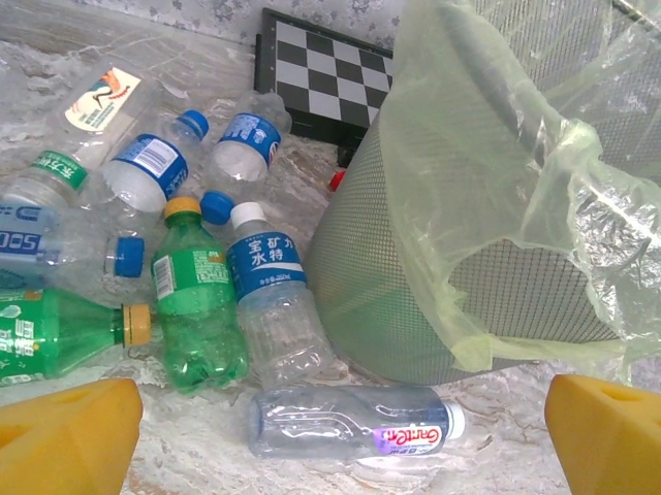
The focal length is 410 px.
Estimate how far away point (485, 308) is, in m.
0.212
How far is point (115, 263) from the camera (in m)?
0.309
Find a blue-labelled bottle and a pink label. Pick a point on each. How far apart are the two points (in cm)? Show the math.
Blue-labelled bottle: pixel (279, 319), depth ≈ 31.6 cm
Pink label: pixel (411, 440), depth ≈ 31.5 cm
Offset across the image ≈ 14.1 cm
Depth offset = 31.6 - 31.5 = 0.1 cm
Straight-line distance = √(offset across the image² + depth offset²) = √(14.1² + 0.1²) = 14.1 cm
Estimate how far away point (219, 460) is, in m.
0.302
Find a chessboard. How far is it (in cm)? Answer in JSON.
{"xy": [332, 77], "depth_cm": 52.0}
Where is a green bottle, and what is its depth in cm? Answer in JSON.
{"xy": [196, 308], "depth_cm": 29.6}
